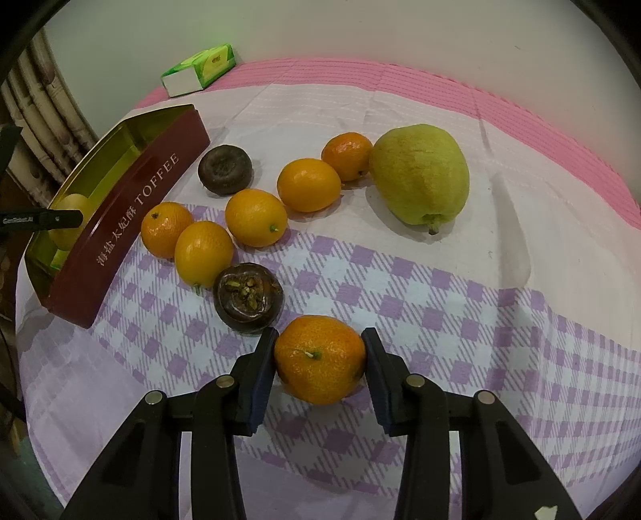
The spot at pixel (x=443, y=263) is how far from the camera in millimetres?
Depth: 143 mm.
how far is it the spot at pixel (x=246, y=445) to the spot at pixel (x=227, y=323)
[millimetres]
Around 69 mm.
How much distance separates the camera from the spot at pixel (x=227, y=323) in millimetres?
Close to 124 mm.
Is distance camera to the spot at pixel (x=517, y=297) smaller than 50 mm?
no
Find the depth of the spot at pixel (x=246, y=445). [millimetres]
I'd estimate 104 mm.
